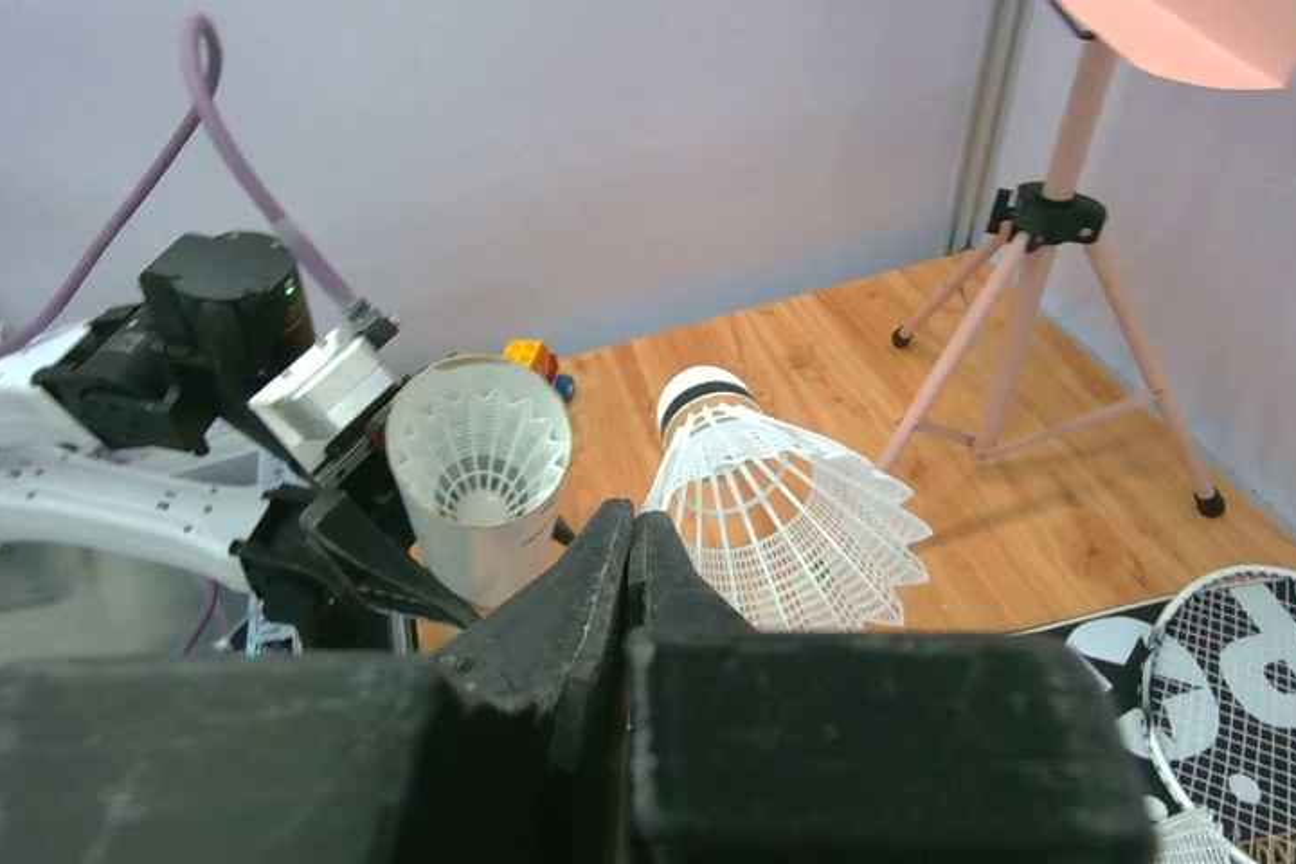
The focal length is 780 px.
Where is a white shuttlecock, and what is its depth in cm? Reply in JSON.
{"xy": [479, 431], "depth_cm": 28.1}
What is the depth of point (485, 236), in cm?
78.4
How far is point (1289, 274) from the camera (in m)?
0.59
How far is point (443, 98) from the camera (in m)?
0.68
